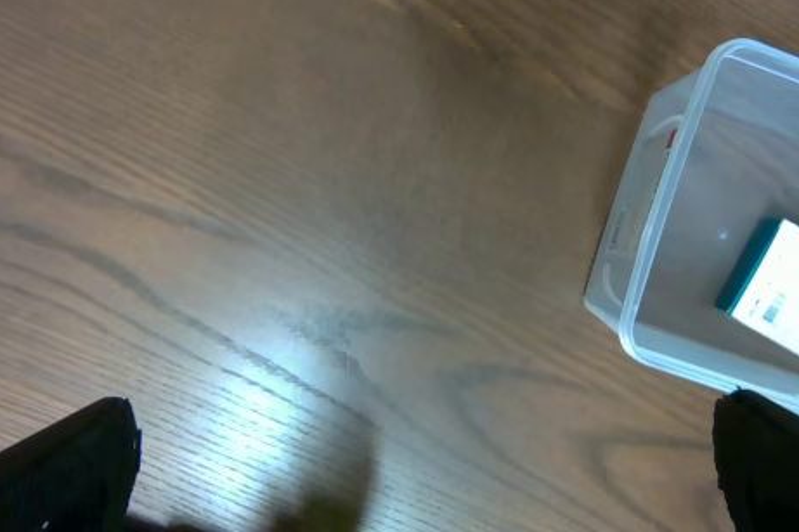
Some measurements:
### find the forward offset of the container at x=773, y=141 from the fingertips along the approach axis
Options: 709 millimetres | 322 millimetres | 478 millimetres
322 millimetres

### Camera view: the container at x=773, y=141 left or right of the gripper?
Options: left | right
right

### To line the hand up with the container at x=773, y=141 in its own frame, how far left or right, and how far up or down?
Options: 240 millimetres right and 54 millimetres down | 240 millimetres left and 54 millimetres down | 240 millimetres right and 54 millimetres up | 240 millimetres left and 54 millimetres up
240 millimetres right and 54 millimetres down

